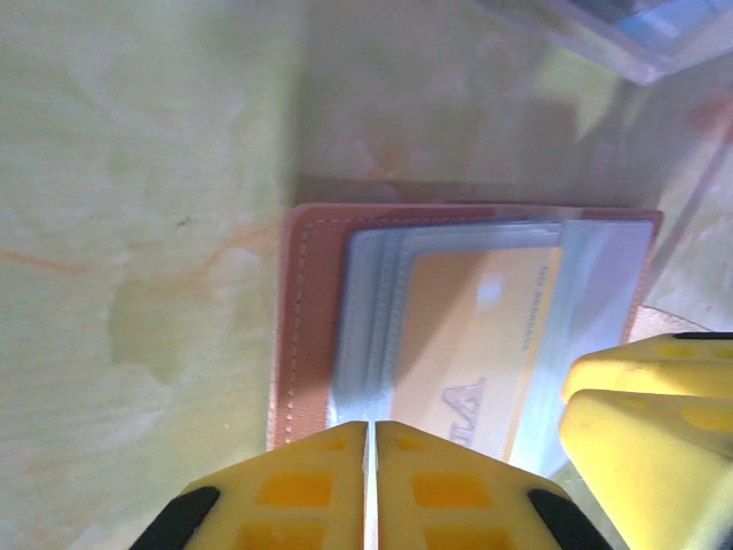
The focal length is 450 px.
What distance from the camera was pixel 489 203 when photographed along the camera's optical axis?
118 mm

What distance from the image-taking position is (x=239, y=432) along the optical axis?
93 mm

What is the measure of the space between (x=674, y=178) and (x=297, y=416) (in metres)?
0.183

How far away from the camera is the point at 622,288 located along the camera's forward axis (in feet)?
0.563

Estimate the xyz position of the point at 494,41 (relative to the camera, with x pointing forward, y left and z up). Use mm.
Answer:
(104, -30, 54)

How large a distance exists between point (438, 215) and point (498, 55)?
0.136ft

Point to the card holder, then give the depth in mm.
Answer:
(299,343), 90 mm

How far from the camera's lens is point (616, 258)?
0.162m

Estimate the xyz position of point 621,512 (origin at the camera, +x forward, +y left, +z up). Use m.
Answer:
(0.098, -0.056, -0.053)

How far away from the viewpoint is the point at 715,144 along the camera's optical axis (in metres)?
0.201

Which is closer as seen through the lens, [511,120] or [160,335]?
[160,335]

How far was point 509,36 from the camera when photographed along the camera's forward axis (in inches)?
4.17

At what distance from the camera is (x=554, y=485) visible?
6.6 centimetres

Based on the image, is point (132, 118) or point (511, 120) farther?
point (511, 120)

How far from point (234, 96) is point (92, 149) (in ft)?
0.075

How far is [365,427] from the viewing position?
0.086 meters

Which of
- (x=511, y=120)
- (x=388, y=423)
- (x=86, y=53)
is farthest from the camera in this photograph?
(x=511, y=120)

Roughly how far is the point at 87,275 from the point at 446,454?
0.063 m
